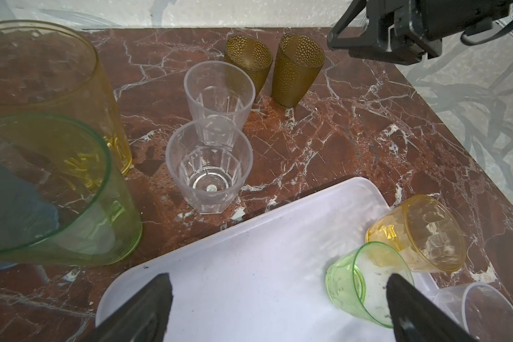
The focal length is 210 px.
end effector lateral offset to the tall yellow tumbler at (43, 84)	201 mm to the left
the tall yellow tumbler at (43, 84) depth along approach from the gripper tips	128 mm
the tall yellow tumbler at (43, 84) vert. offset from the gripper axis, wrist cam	63 mm up
